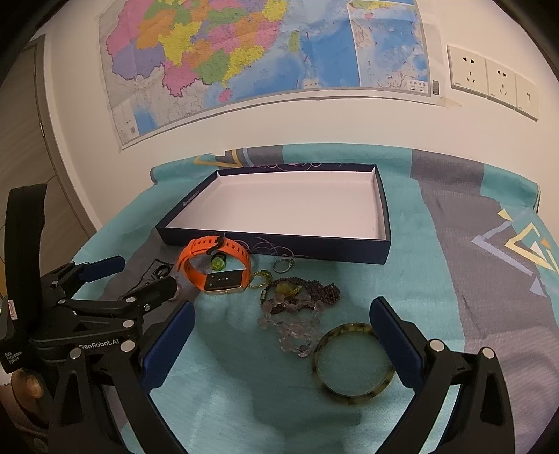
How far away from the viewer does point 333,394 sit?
116mm

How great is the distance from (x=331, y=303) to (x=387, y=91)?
1.205ft

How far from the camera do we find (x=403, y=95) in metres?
0.27

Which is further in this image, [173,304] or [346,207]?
[346,207]

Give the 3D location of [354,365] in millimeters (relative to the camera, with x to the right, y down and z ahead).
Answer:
(53, 90, 130)

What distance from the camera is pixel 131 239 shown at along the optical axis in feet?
1.05

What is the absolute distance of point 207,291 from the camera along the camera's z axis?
0.20 m

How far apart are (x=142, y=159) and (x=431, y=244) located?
2.593ft

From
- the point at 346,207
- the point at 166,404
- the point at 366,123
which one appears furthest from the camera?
the point at 366,123

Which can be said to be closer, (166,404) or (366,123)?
(166,404)

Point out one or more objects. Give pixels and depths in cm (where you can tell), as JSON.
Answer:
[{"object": "yellow-green ring", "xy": [261, 278]}, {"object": "shallow navy box", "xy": [383, 196], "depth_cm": 24.3}, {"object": "dark bead necklace", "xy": [314, 288]}, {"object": "tortoiseshell bangle", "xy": [355, 363]}, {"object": "small silver ring", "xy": [282, 265]}, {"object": "orange watch", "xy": [217, 269], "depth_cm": 23.0}]

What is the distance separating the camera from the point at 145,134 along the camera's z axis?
1.655 feet

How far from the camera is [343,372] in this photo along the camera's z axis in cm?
12.8

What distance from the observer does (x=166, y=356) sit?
70 millimetres

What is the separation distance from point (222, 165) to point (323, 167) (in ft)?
0.85

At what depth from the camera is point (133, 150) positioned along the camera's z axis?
0.56 meters

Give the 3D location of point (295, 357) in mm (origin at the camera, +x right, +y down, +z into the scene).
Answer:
(11, 87, 145)

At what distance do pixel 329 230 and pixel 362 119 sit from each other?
246mm
